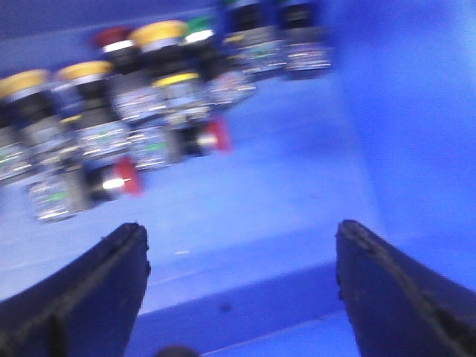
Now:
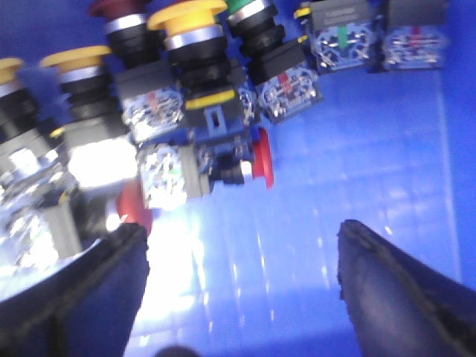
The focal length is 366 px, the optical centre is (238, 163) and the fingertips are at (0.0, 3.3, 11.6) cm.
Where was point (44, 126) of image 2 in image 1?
[61, 114]
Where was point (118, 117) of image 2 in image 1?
[115, 107]
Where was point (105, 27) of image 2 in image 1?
[103, 49]
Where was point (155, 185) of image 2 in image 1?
[144, 155]
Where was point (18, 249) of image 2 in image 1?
[39, 204]
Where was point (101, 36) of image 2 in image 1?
[101, 55]
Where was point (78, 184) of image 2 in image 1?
[85, 158]
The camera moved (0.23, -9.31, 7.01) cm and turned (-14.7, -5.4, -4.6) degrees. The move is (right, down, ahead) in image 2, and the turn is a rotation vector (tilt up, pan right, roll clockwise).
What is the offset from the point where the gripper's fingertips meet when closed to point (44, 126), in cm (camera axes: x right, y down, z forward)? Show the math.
In image 1: (61, 114)
Lens distortion: small
Without the rotation = (61, 114) rotated by (14.7, 5.4, 4.6) degrees = (99, 3)
Shift in y = 3 - 126 = -123 px
Pixels from centre = 3 - 163 = -160 px
Depth = (focal length × move down - pixels from centre × move ahead) / shift = (366 × (-9.31) - (-160) × 7.01) / (-123) = (-3407.46 - (-1121.6)) / (-123) = -2285.86 / (-123) = 18.6 cm
Right of the camera = (x - centre x) × depth / focal length = (44 - 238) × 18.6 / 366 = -9.9 cm
Down from the camera = (y - centre y) × depth / focal length = (126 - 163) × 18.6 / 366 = -1.9 cm
From the fingertips = (right, down, depth) - fingertips = (-9.9, -1.9, 18.6) - (0.0, 3.3, 11.6) = (-9.9, -5.2, 7.0) cm
Would the fingertips close on that exact spot? no
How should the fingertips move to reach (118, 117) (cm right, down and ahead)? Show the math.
In image 1: (115, 107)
Lens distortion: small
Without the rotation = (115, 107) rotated by (14.7, 5.4, 4.6) degrees = (153, -1)
Shift in y = -1 - 117 = -118 px
Pixels from centre = -1 - 163 = -164 px
Depth = (focal length × move down - pixels from centre × move ahead) / shift = (366 × (-9.31) - (-164) × 7.01) / (-118) = (-3407.46 - (-1149.64)) / (-118) = -2257.82 / (-118) = 19.1 cm
Right of the camera = (x - centre x) × depth / focal length = (118 - 238) × 19.1 / 366 = -6.3 cm
Down from the camera = (y - centre y) × depth / focal length = (117 - 163) × 19.1 / 366 = -2.4 cm
From the fingertips = (right, down, depth) - fingertips = (-6.3, -2.4, 19.1) - (0.0, 3.3, 11.6) = (-6.3, -5.7, 7.5) cm
Would the fingertips close on that exact spot? no
